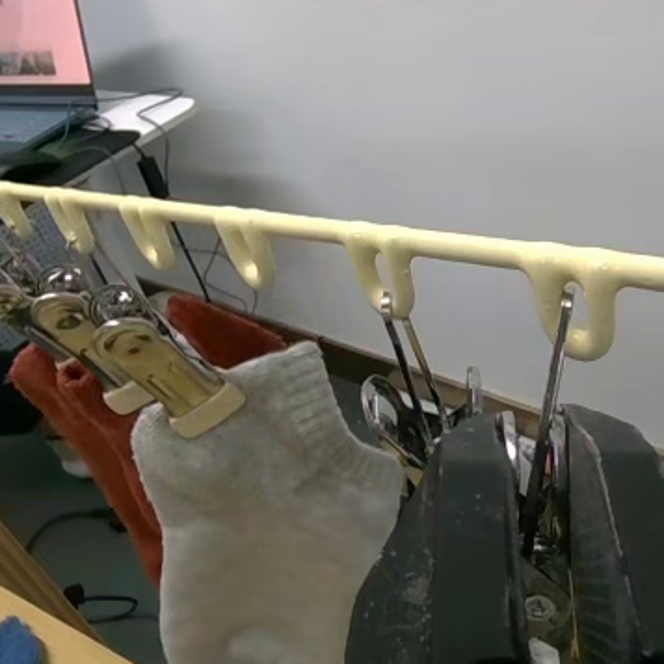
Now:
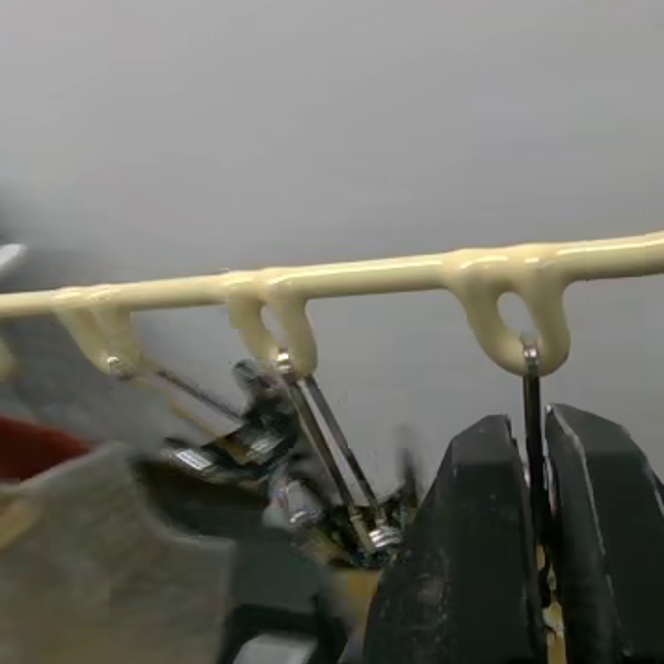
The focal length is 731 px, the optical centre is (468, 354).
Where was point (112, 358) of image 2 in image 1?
moved
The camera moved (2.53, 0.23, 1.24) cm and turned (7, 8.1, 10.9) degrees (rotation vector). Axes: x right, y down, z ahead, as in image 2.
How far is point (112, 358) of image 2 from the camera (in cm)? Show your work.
Match in image 1: it moved, so can't triangulate
Depth by eye ≈ 14.4 cm
